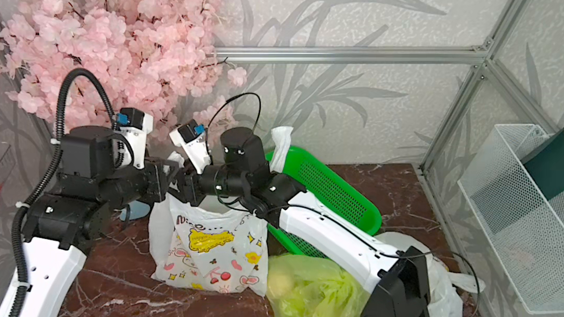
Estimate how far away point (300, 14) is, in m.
0.914
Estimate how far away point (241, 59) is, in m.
0.988
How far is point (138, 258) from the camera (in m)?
1.020
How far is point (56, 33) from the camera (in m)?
0.566
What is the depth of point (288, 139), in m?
0.756
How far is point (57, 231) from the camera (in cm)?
45.7
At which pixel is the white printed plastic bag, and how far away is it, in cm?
(471, 284), 90.4 cm
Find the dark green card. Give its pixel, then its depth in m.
(560, 162), 0.739 m
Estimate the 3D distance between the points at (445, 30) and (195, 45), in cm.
64.0
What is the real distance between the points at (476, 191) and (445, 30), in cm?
40.0
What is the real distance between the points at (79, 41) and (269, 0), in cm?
48.5
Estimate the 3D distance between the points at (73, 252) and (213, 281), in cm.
47.6
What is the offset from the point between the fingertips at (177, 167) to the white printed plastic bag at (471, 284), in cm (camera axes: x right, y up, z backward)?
66.7, -25.9, -20.9
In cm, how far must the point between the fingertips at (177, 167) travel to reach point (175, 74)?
19.7
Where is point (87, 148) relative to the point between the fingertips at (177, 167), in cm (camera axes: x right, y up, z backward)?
-8.5, 0.6, 21.5
